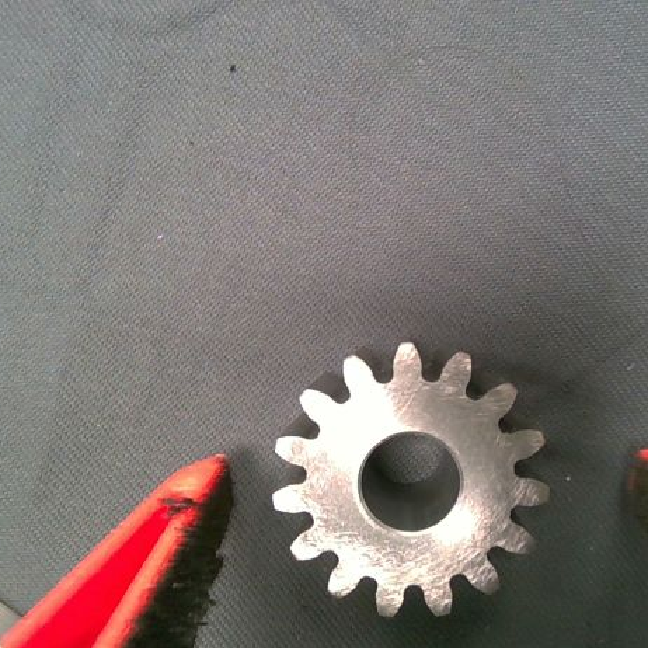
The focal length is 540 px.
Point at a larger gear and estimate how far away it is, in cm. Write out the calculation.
Position in the image: (401, 560)
Edge pixels: (406, 344), (413, 583)
Size in the image = sqrt((413 - 406)^2 + (583 - 344)^2) = 239 px
True size: about 3.7 cm
Distance = focal length * true size / size in the image = 540 * 3.7 / 239 = 8.4 cm
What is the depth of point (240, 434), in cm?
10.8
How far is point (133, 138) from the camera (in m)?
0.11
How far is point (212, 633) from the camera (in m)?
0.11
